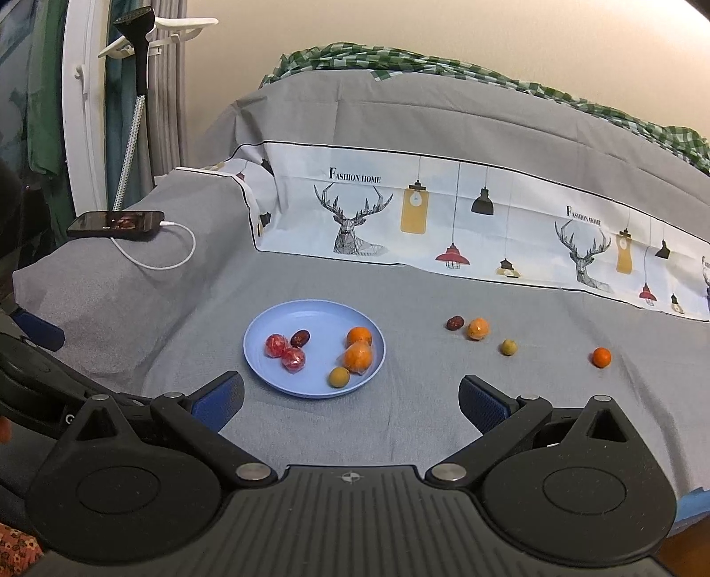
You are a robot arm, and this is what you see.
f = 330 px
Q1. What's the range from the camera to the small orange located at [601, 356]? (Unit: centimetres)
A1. Approx. 45.8 centimetres

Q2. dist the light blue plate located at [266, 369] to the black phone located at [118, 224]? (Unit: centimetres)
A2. Approx. 31.6 centimetres

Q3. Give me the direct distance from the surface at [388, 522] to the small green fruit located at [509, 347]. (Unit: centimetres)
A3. Approx. 50.8 centimetres

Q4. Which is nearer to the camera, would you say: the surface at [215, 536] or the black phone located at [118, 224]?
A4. The surface at [215, 536]

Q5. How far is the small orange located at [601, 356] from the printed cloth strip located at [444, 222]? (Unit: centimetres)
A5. Approx. 47.7 centimetres

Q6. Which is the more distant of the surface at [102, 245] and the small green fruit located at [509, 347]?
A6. The small green fruit located at [509, 347]

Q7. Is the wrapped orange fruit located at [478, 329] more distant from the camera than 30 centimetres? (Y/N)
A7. Y

